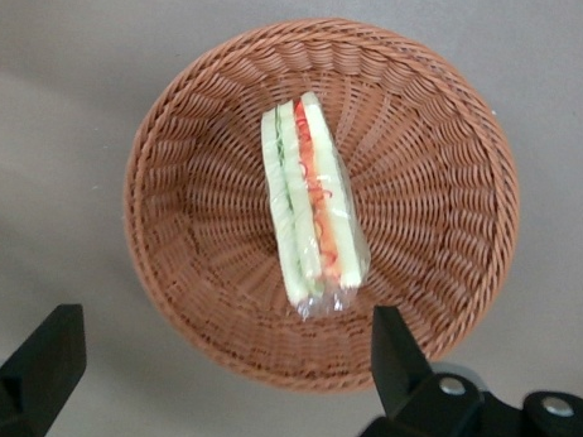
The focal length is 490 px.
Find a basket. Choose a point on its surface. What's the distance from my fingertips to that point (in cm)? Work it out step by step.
Where the fingertips would meet: at (232, 312), depth ≈ 16.3 cm
Basket: at (433, 145), depth ≈ 39.1 cm
Ahead = object depth - fingertip depth = 39.1 - 16.3 = 22.8 cm
Right of the fingertips ≈ 14.4 cm
Down from the fingertips ≈ -6.0 cm
Distance = √(ahead² + right² + down²) = √(22.8² + 14.4² + (-6.0)²) = 27.6 cm
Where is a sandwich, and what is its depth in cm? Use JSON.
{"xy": [312, 210], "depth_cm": 31.6}
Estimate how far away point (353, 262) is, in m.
0.298
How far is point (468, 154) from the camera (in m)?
0.360
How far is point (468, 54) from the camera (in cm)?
38.3
